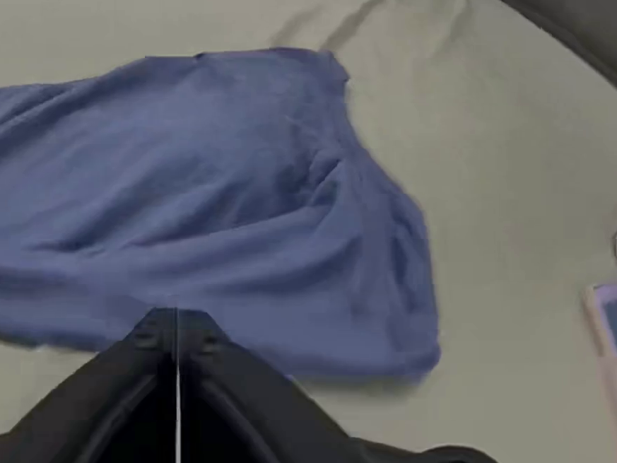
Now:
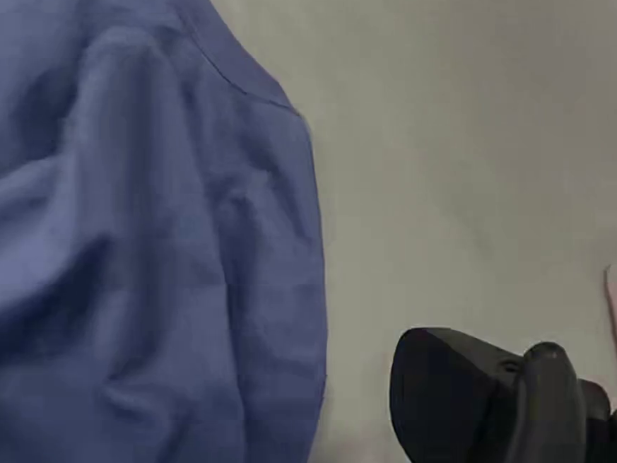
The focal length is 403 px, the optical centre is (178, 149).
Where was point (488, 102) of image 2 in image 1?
[513, 203]
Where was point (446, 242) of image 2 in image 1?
[488, 267]
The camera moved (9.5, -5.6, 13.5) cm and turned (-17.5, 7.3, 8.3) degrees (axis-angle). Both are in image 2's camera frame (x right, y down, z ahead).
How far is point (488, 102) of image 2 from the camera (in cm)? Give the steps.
Match in image 1: (513, 203)
Lens distortion: too large to triangulate
Estimated depth ≈ 15.8 cm
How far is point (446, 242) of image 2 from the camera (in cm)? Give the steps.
Match in image 1: (488, 267)
Lens distortion: too large to triangulate
Estimated depth ≈ 12.8 cm
